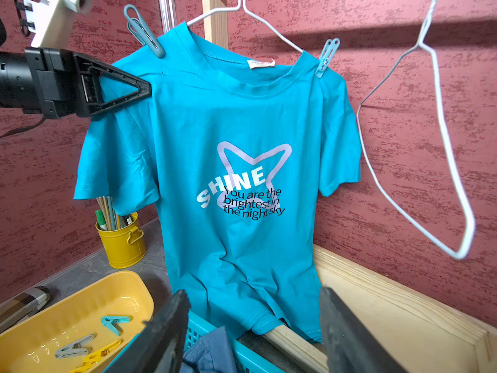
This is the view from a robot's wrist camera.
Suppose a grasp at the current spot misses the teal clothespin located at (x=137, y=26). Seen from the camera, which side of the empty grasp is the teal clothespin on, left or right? left
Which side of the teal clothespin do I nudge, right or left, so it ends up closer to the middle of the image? left
